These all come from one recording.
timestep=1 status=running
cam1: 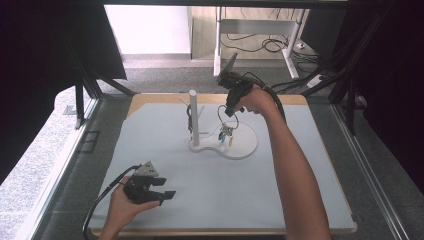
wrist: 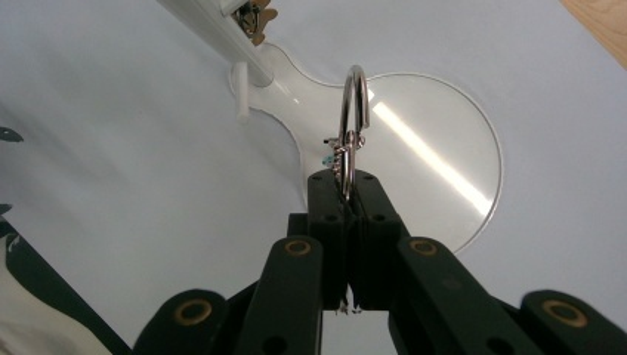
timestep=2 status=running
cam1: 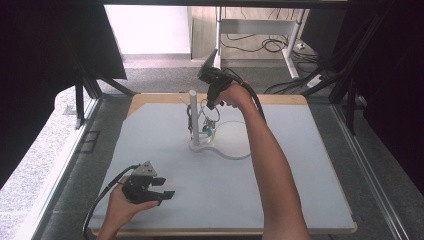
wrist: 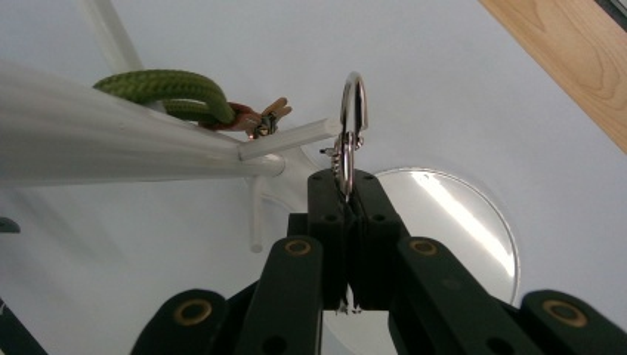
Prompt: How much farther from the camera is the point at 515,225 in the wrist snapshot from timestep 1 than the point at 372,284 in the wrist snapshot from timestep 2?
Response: 19.8 centimetres

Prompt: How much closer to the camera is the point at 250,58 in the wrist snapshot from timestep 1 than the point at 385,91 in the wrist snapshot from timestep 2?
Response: 6.3 centimetres

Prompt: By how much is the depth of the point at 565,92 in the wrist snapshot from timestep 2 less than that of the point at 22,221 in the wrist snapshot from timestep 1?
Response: 5.8 centimetres

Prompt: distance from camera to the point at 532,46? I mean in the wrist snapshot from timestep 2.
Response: 27.8 centimetres

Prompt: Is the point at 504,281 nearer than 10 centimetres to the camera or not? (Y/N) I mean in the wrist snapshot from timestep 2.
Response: N

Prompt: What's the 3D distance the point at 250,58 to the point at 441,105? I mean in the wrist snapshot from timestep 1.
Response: 16.3 centimetres

